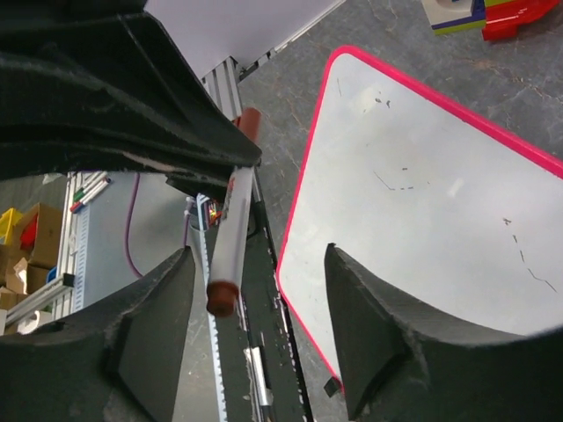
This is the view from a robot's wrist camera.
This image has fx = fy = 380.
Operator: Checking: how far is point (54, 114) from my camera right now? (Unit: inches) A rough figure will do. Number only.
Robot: 4
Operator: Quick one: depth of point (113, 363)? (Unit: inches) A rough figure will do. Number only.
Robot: 3
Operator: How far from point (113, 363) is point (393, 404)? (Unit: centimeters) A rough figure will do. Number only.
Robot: 5
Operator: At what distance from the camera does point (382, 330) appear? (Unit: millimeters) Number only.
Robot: 76
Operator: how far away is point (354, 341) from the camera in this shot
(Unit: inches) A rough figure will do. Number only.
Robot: 4
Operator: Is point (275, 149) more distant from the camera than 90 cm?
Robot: no
